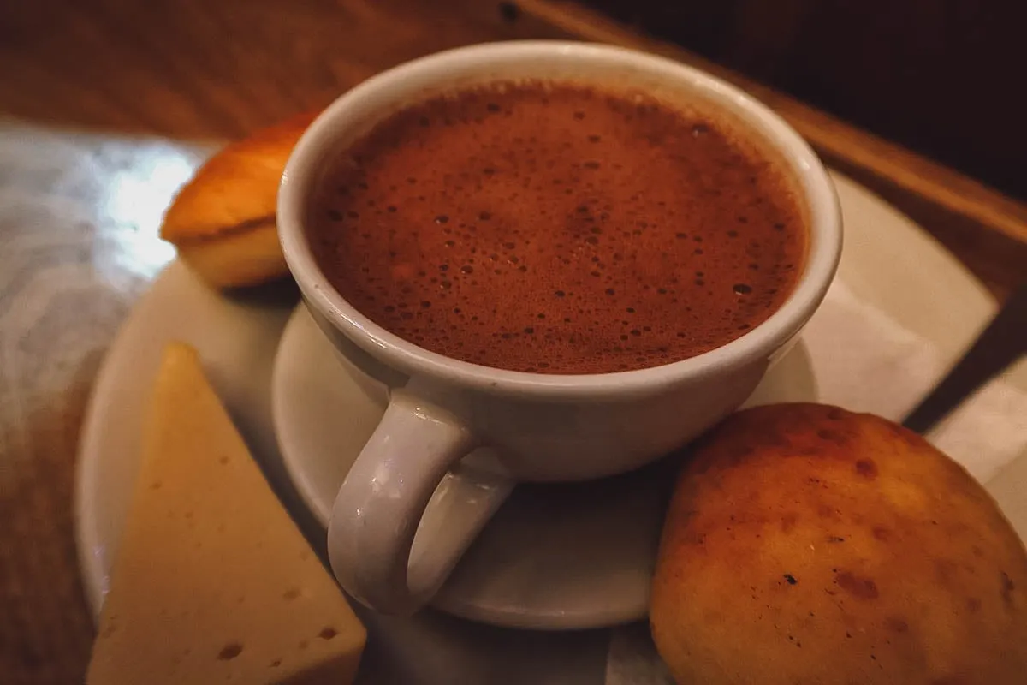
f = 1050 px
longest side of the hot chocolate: 0.107 meters
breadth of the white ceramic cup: 0.111 meters
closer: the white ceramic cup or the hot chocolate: the white ceramic cup
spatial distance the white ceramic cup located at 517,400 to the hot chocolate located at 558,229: 0.064 meters
